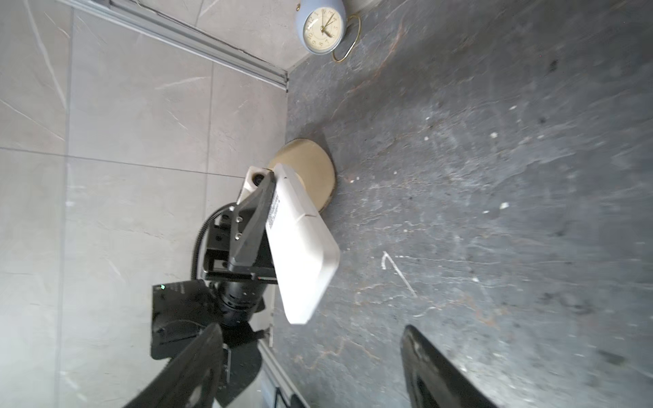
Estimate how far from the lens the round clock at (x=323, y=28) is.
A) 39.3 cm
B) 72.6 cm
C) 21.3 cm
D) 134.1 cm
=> A)
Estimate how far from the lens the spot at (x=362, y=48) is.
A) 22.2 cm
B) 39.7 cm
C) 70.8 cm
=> B)
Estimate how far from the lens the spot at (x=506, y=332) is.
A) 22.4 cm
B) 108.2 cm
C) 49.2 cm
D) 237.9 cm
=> A)
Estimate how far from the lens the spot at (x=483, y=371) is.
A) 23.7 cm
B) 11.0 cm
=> A)
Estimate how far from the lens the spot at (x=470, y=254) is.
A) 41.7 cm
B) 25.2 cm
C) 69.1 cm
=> B)
